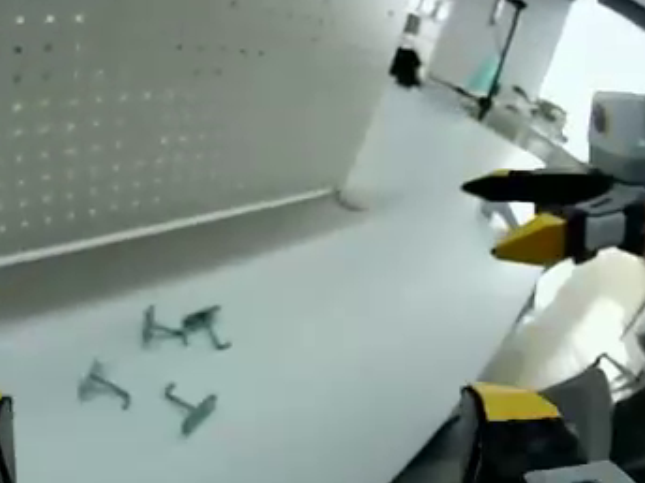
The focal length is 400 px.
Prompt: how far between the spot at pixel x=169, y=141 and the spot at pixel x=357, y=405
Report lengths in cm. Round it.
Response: 33cm

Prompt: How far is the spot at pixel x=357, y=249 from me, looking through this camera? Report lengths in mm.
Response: 583mm

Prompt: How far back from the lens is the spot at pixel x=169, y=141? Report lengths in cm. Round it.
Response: 39cm

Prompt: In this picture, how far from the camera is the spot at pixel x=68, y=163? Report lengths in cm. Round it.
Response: 32cm

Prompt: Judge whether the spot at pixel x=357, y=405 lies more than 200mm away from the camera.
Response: yes

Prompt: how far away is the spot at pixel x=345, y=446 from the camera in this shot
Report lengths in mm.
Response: 329mm

